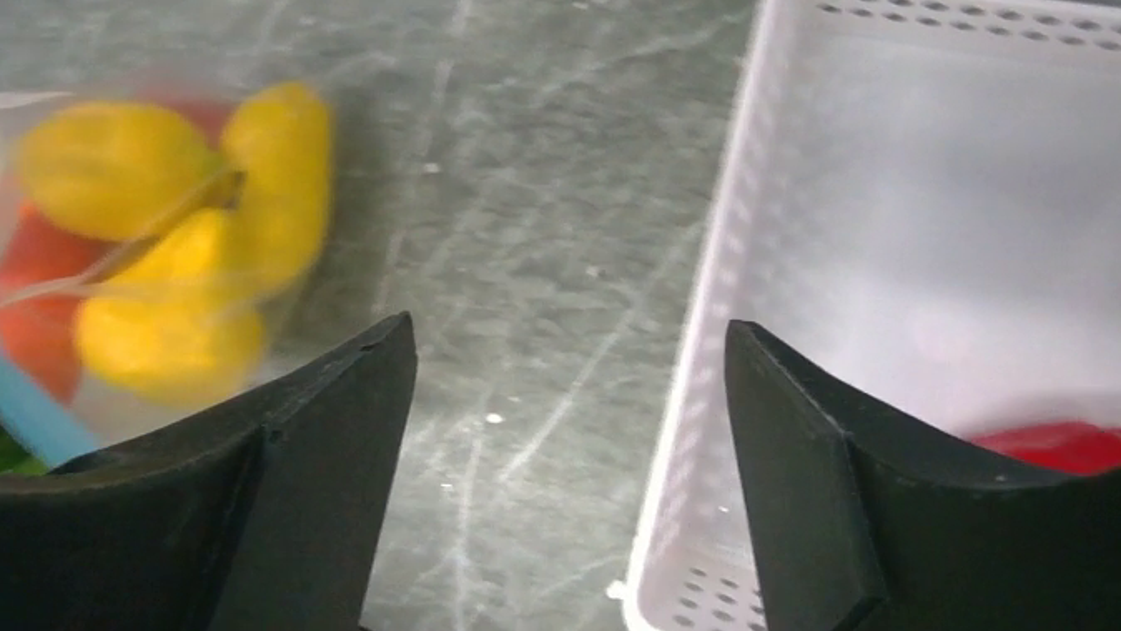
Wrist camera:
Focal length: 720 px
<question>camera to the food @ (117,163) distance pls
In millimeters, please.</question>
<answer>313 mm.</answer>
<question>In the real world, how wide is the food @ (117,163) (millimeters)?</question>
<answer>73 mm.</answer>
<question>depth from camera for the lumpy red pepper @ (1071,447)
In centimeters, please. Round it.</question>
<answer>30 cm.</answer>
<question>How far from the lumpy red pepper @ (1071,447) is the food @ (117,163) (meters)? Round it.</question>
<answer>0.43 m.</answer>
